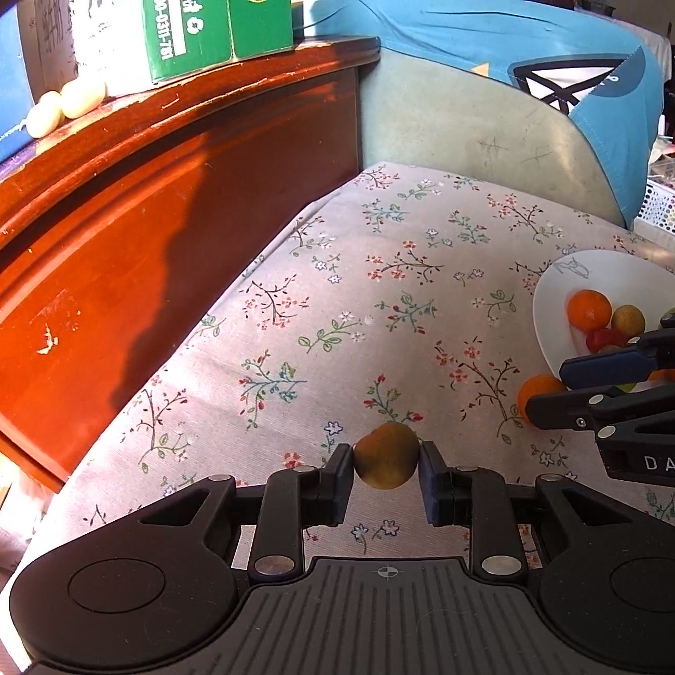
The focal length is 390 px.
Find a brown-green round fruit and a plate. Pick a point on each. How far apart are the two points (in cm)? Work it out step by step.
Brown-green round fruit: at (387, 455), depth ≈ 14.1 cm
Plate: at (550, 296), depth ≈ 26.2 cm
Offset across the image ≈ 14.3 cm
Depth offset = 26.2 - 14.1 = 12.1 cm
Distance = √(offset across the image² + depth offset²) = √(14.3² + 12.1²) = 18.7 cm
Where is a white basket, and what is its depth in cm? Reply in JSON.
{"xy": [673, 207], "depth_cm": 91.2}
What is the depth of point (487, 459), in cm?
20.3
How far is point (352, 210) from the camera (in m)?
0.35
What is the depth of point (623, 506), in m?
0.07
